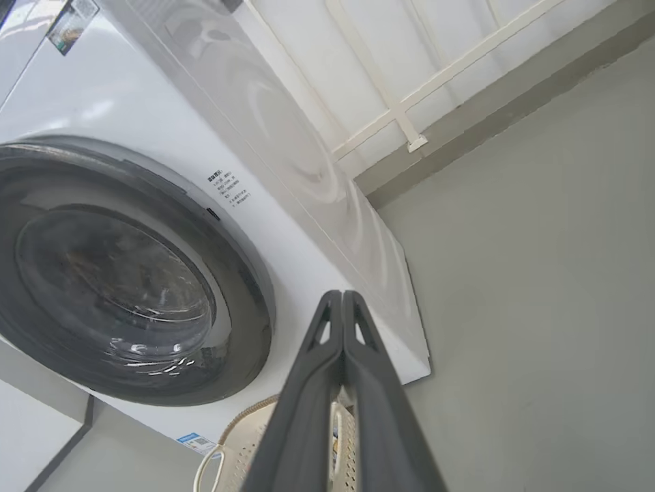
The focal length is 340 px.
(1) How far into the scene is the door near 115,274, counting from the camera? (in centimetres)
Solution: 53.3 centimetres
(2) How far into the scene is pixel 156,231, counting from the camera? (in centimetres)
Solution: 39.6 centimetres
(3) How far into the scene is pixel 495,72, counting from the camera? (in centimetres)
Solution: 107.3 centimetres
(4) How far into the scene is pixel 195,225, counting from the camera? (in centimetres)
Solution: 36.6 centimetres
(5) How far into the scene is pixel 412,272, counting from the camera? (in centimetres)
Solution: 79.4 centimetres
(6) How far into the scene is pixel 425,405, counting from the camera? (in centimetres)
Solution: 53.5 centimetres
